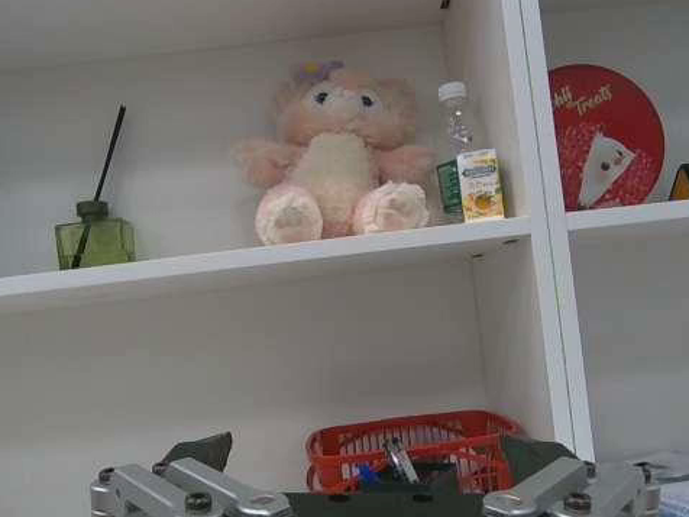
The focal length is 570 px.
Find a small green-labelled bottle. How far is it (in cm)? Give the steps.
Location: (109, 241)
Endpoints: (57, 237), (131, 228)
Size in pixels = √((131 - 57)² + (237 - 228)²) = 75 px
Physical size ≈ 9.7 cm
Depth = focal length × physical size / size in pixels = 570 × 9.7 / 75 = 73.7 cm
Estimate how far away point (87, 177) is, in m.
0.794
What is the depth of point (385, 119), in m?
0.724
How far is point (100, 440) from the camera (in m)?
0.790
